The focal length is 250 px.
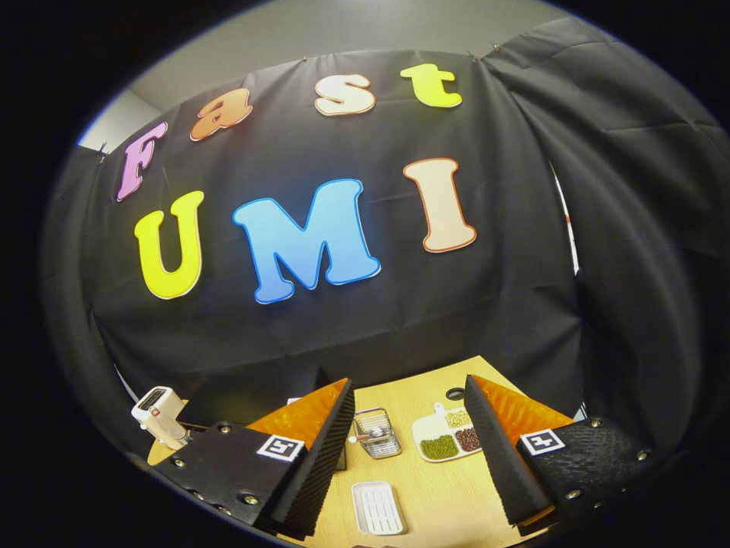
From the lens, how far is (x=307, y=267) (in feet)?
2.091

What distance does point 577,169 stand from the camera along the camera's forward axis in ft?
1.527

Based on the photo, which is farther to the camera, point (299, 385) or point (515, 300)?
point (515, 300)

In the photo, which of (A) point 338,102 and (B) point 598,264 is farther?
(A) point 338,102

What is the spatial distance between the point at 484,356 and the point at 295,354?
22.35 inches

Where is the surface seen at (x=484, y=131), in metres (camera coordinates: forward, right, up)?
(0.618, 0.373, 0.550)

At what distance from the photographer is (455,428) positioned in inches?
15.06

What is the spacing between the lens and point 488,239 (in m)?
0.656

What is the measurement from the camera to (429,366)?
66.0 cm

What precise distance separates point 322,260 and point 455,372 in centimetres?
50.3

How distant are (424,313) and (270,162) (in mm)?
650

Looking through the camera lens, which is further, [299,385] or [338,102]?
[338,102]

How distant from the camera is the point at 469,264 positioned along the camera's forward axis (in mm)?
657

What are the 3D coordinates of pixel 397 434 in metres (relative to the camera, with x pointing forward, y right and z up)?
(0.429, 0.056, -0.397)

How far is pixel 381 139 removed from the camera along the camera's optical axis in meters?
0.614

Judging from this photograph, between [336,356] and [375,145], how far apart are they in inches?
26.87

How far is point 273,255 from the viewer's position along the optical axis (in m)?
0.623

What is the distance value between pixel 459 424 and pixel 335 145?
83.9 cm

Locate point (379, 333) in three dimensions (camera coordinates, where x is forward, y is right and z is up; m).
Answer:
(0.651, 0.037, -0.184)

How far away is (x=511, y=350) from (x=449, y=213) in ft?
1.696

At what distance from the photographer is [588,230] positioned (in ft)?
1.591
